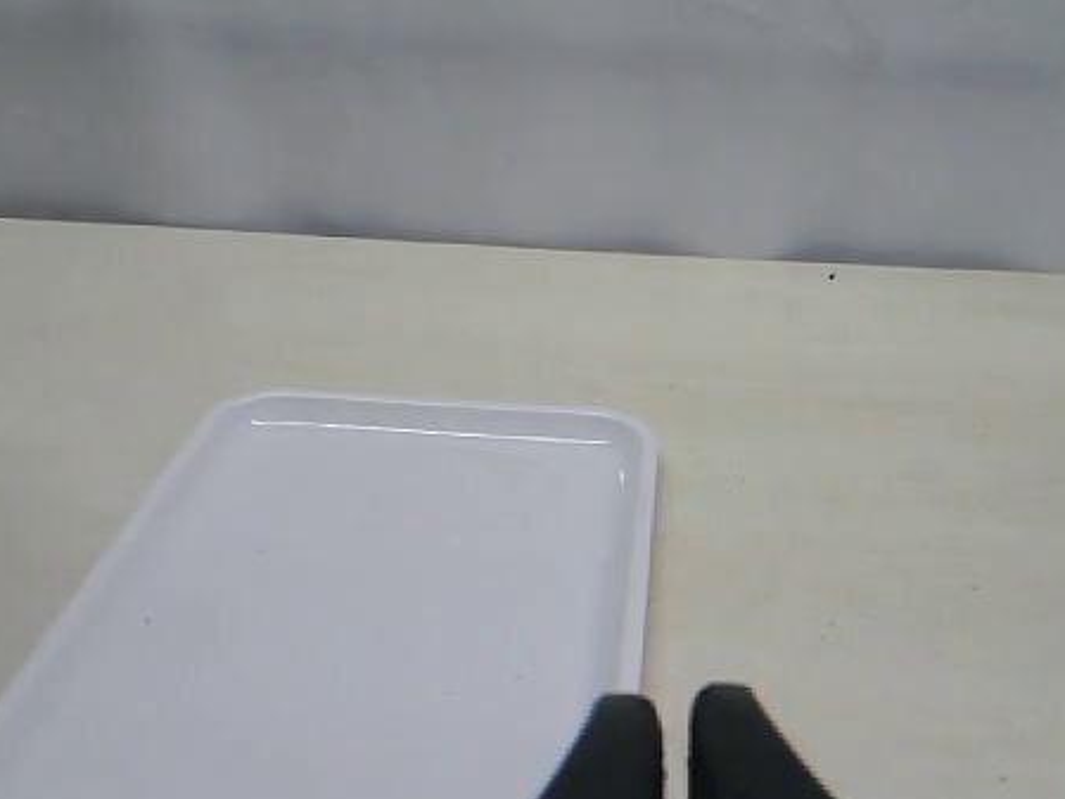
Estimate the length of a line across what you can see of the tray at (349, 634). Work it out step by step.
Actual span ≈ 19.2 cm
Edges: (51, 631), (638, 665)
Apparent span = √((638 − 51)² + (665 − 631)²) = 588 px
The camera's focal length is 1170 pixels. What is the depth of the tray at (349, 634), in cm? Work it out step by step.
Distance = focal length × actual span / apparent span = 1170 × 19.2 / 588 = 38.2 cm
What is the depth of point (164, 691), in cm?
37.4
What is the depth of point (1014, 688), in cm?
38.9
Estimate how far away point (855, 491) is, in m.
0.480
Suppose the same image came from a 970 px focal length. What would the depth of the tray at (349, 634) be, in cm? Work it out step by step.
Distance = focal length × actual span / apparent span = 970 × 19.2 / 588 = 31.7 cm
